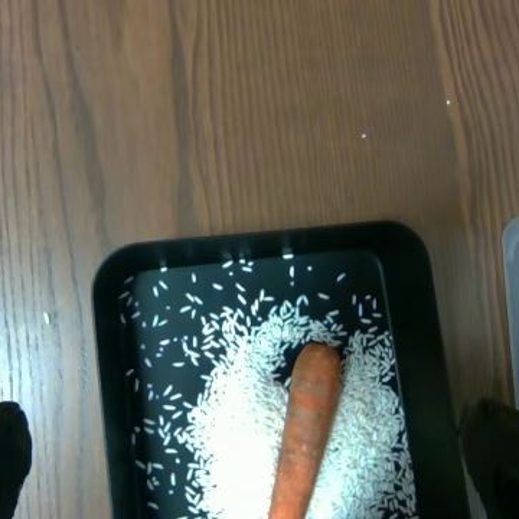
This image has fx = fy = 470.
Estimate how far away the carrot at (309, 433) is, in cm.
26.7
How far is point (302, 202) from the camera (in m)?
0.302
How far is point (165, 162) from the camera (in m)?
0.290
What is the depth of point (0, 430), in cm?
8.8
